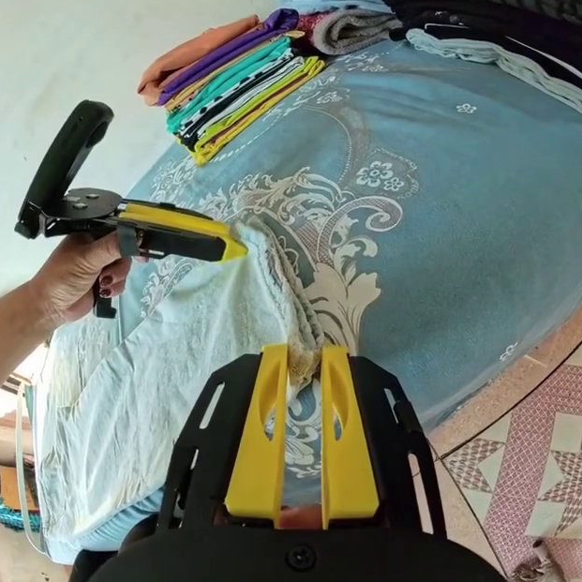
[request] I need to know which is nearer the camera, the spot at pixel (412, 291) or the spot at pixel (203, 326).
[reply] the spot at pixel (412, 291)
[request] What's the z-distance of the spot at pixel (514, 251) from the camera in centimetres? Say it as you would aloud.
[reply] twenty-six centimetres
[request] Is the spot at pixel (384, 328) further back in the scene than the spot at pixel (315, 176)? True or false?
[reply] false
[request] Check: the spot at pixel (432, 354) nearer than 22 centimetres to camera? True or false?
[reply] false
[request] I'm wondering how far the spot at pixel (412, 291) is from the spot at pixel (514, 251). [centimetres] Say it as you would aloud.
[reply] fifteen centimetres
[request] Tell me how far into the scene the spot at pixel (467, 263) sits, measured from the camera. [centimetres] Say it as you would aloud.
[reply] twenty-nine centimetres
